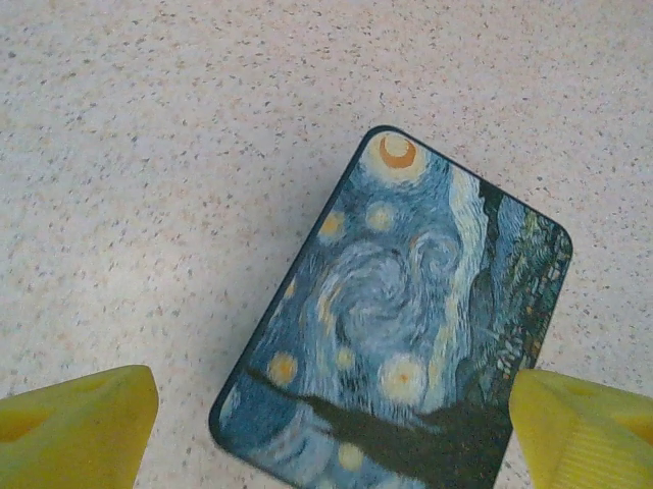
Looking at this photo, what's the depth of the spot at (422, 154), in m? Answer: 0.208 meters
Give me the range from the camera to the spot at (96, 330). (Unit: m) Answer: 0.230 meters
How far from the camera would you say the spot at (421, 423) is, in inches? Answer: 7.0 inches
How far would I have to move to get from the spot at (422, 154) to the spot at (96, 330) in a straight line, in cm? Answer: 21.1 centimeters
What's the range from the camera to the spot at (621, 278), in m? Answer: 0.301 meters
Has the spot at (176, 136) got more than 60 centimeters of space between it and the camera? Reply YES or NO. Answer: NO
